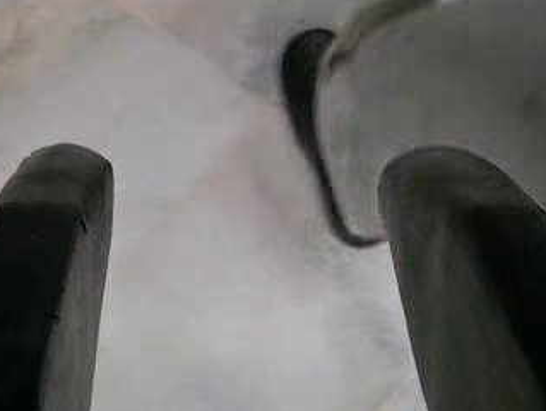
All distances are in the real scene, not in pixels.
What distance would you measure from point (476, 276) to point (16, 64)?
593 millimetres

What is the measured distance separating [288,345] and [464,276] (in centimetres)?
59.5

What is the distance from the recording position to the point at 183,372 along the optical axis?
66.3cm

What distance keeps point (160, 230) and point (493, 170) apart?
0.557m

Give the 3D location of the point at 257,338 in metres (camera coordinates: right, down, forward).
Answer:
(-0.015, 0.120, 0.657)

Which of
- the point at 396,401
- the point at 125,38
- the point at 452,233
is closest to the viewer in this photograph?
the point at 452,233

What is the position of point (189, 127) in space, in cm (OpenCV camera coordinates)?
(-7.4, -6.9, 61.2)

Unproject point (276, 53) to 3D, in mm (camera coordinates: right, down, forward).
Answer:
(3, -131, 599)

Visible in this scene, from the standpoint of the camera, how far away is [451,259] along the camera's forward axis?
0.080m

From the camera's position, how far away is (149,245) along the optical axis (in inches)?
25.02

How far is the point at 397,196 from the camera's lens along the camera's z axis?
99 millimetres

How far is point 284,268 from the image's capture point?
2.108 feet

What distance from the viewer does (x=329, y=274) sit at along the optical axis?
0.644 metres

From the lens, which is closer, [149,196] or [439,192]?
[439,192]

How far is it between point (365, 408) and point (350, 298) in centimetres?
10.6

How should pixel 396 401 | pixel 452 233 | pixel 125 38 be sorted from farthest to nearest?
pixel 396 401 > pixel 125 38 > pixel 452 233

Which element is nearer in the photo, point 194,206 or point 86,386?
point 86,386

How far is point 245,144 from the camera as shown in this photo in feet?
2.022

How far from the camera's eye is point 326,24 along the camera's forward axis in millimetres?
594

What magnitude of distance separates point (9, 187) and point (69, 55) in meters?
0.550

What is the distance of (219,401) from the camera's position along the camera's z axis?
0.671m

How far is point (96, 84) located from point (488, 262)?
569 mm

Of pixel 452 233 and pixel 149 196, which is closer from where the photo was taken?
pixel 452 233
